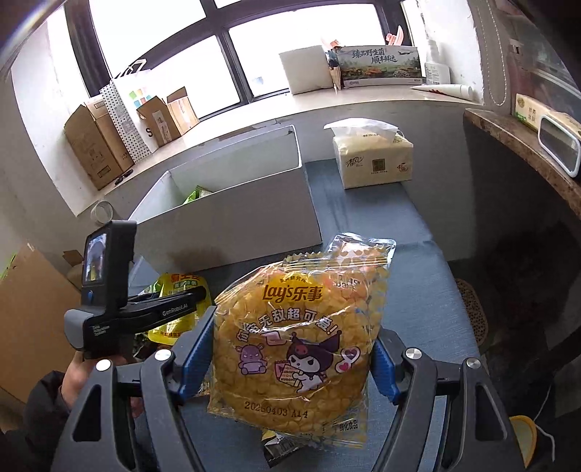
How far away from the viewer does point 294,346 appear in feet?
0.30

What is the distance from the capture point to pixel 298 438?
3.11 inches

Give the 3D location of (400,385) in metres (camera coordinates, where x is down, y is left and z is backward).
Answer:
(0.048, -0.040, -0.061)

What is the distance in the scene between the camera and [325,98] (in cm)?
49.2

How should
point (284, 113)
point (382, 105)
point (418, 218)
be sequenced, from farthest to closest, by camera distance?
point (284, 113) > point (382, 105) > point (418, 218)

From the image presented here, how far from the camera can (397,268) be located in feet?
0.81

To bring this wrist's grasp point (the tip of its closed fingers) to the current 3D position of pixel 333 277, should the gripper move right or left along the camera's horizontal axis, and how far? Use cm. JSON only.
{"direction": "right", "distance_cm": 2.1}

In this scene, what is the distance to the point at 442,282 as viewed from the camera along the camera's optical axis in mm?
215

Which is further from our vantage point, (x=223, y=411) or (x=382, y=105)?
(x=382, y=105)

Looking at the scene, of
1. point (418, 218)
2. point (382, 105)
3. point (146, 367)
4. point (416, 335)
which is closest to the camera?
point (146, 367)

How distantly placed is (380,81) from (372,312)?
0.80 m

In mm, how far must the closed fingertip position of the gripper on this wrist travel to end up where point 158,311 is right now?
122

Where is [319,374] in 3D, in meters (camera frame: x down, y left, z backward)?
(0.054, -0.014, -0.086)

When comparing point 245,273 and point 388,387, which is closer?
point 388,387

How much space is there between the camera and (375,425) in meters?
0.14

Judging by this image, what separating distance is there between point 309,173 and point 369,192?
0.15 m

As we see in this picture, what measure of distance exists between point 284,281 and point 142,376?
2.92 inches

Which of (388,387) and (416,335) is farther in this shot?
(416,335)

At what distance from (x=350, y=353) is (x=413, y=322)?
15.8 centimetres

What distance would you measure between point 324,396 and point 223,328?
0.06 metres

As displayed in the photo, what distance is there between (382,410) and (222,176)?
0.47 m

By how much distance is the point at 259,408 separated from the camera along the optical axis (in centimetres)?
8.4

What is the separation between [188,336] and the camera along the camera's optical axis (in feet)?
0.29

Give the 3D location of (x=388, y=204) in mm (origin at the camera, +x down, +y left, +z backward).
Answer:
(-75, -165, -330)

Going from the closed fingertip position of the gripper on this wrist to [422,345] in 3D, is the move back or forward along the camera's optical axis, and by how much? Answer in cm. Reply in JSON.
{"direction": "forward", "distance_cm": 5.0}

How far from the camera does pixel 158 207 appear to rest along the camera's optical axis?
1.241 feet

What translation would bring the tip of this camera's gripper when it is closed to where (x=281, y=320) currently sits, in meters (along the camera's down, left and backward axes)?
(-0.006, 0.003, 0.034)
